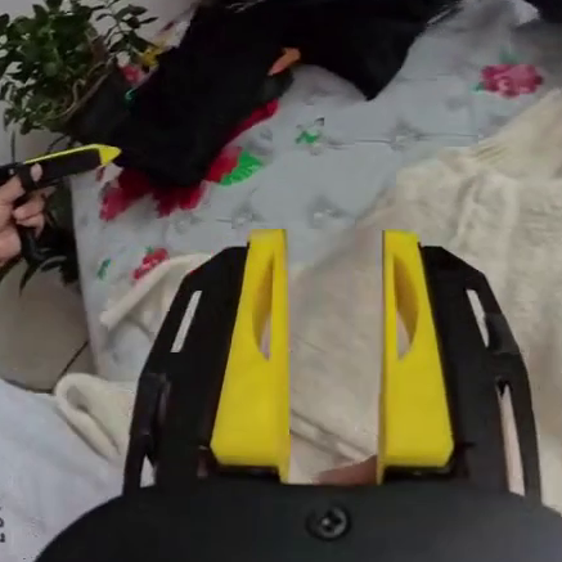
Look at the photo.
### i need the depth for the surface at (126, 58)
68.0 centimeters

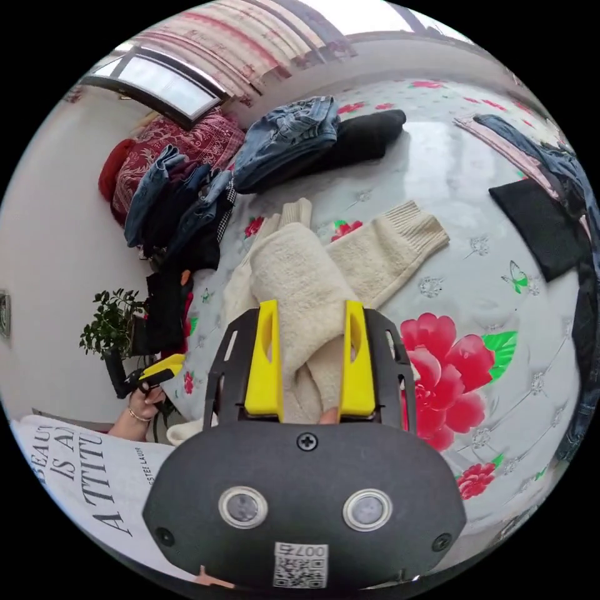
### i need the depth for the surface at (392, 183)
26.8 centimeters

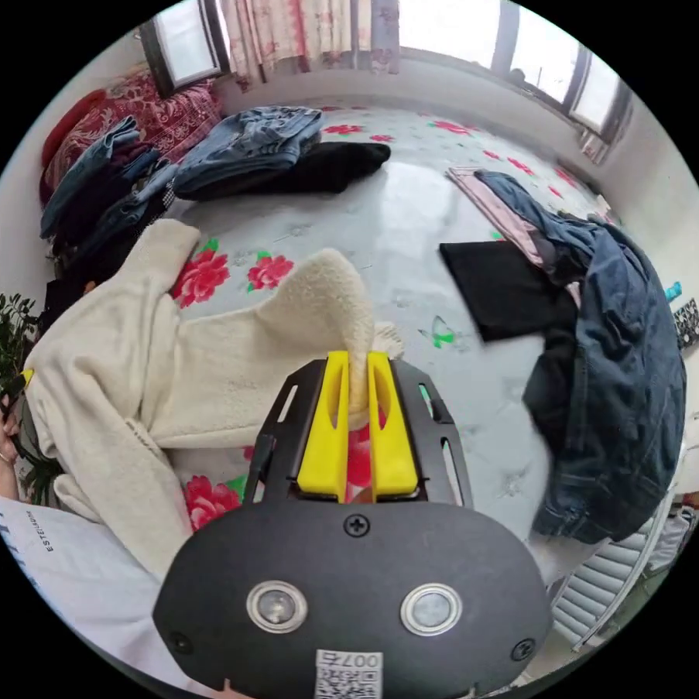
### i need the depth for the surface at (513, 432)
24.1 centimeters

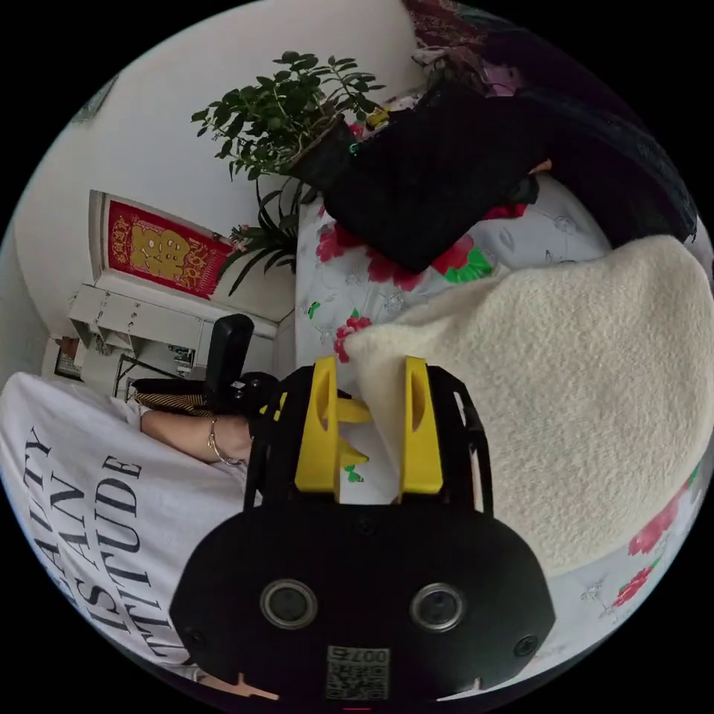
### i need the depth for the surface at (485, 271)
20.2 centimeters

